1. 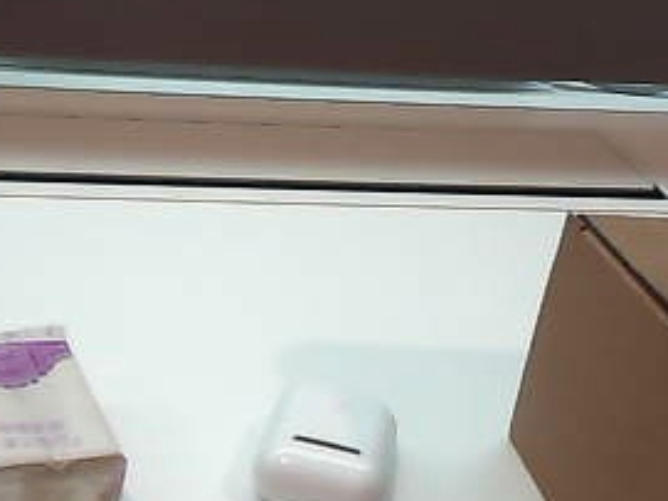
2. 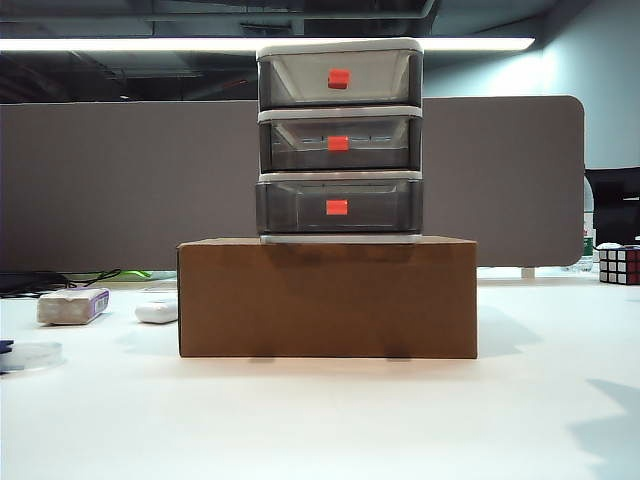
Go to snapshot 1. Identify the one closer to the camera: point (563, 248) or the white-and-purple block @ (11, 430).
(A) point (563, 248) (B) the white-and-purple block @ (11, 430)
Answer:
(B) the white-and-purple block @ (11, 430)
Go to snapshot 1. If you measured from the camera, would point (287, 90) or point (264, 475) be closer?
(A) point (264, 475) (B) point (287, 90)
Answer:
(A) point (264, 475)
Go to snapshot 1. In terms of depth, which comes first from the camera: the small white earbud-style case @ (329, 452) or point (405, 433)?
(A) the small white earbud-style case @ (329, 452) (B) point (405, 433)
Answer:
(A) the small white earbud-style case @ (329, 452)
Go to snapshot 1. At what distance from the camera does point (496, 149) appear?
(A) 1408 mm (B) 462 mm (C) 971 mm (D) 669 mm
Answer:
(D) 669 mm
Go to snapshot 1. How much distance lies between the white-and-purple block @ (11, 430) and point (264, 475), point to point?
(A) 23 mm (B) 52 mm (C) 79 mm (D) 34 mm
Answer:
(C) 79 mm
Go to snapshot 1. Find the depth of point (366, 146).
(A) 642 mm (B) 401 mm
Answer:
(A) 642 mm
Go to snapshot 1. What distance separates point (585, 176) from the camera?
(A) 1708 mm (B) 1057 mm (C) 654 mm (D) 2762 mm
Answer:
(C) 654 mm
